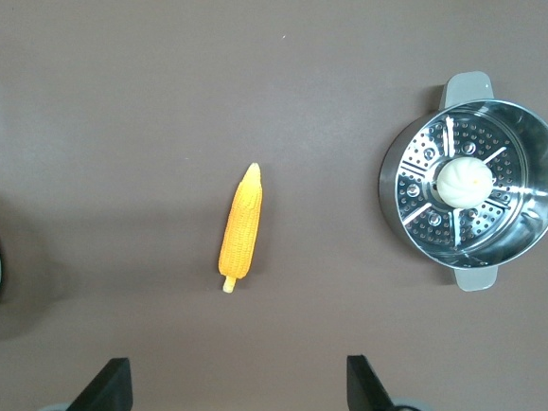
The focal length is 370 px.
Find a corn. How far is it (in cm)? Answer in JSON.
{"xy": [239, 234], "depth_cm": 55.6}
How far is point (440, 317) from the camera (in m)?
0.62
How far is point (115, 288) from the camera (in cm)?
62.2
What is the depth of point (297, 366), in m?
0.64
